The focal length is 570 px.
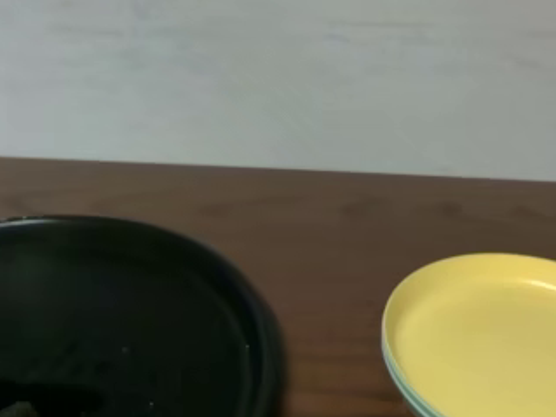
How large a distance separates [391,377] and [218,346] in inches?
4.37

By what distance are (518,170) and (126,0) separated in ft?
1.394

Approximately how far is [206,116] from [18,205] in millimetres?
200

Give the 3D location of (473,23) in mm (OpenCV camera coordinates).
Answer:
(182, -171, 524)

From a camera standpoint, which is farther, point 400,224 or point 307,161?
point 307,161

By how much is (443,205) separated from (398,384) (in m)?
0.270

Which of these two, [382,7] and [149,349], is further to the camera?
[382,7]

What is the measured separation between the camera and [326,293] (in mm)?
417

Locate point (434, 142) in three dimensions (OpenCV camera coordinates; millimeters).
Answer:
(163, -68, 581)

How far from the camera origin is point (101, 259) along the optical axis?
1.486 ft

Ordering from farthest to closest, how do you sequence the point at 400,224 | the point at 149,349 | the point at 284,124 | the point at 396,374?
the point at 284,124 > the point at 400,224 > the point at 149,349 > the point at 396,374

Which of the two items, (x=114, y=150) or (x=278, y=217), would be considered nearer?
(x=278, y=217)

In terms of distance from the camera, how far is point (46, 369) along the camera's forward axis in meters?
0.346

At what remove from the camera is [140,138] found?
622 millimetres

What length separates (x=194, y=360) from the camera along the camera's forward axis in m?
0.351

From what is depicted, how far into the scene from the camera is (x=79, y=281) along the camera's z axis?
0.428 meters

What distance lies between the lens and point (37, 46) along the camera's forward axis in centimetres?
59.0

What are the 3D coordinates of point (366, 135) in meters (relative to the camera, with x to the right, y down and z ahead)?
(0.093, -0.075, 0.586)

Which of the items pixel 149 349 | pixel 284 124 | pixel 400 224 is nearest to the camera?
pixel 149 349

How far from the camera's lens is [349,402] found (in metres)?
0.322

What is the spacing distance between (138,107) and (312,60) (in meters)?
0.188

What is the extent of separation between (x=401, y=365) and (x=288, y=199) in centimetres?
25.9

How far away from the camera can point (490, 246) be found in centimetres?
47.5
